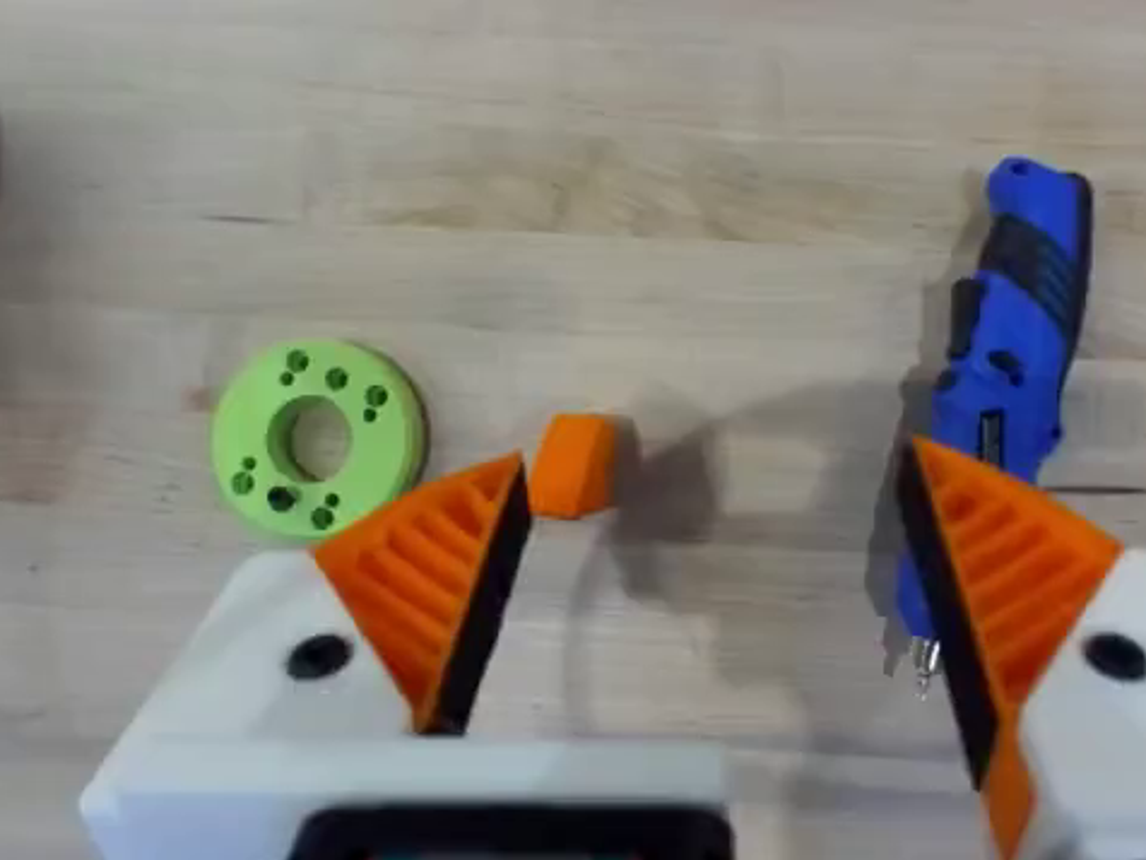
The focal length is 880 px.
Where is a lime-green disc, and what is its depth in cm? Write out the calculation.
Pixel: (299, 507)
Opposite edges: (220, 488), (405, 380)
Span in the image = √((405 - 220)² + (488 - 380)²) = 214 px
Actual span ≈ 9.2 cm
Depth = focal length × actual span / span in the image = 880 × 9.2 / 214 = 37.8 cm
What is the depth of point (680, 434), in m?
0.40
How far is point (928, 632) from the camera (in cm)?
35.5
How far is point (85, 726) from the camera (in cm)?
39.8
